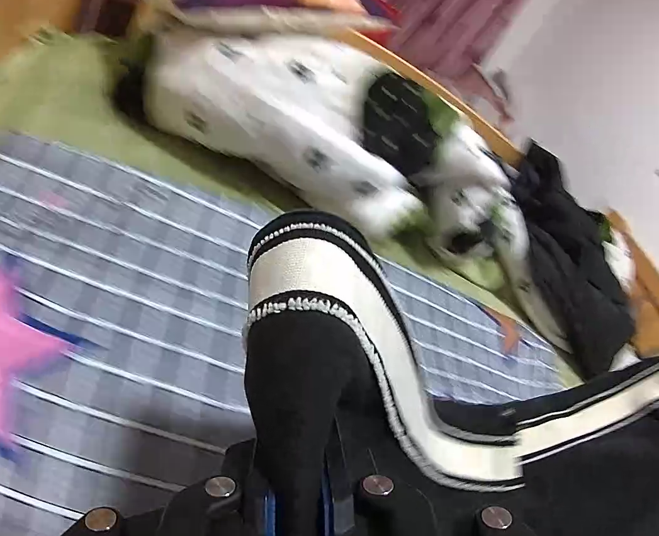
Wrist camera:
Input: camera to the surface at (135, 179) distance pls
Roughly is fine.
Output: 395 millimeters
Input: How far apart, point to point, are the surface at (600, 312) and the surface at (140, 97)? Roughly is fine.
Output: 1070 millimeters
Input: How much distance separates the camera from the surface at (202, 414)? Roughly is fine.
Output: 277 millimeters
Input: How far back from the surface at (74, 399) is the surface at (377, 182) along the optical axis? Roughly is fine.
Output: 340 millimeters
Input: If you measured from the camera, would the surface at (332, 505) or the surface at (600, 312) be closer?
Output: the surface at (332, 505)
